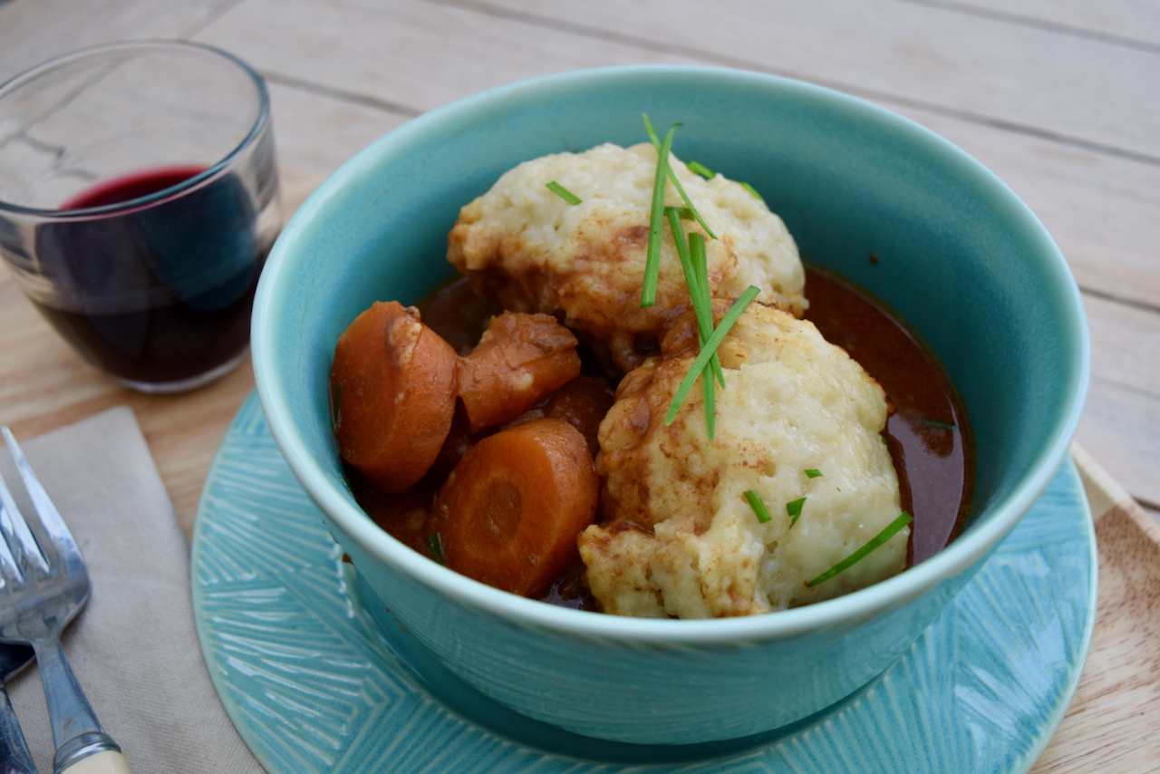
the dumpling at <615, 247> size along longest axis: 2.8 inches.
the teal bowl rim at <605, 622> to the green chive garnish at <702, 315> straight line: 2.8 inches.
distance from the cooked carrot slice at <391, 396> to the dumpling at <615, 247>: 2.1 inches.
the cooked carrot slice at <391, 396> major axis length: 1.5 inches.
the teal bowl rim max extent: 5.2 inches.
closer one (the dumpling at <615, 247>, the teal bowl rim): The teal bowl rim.
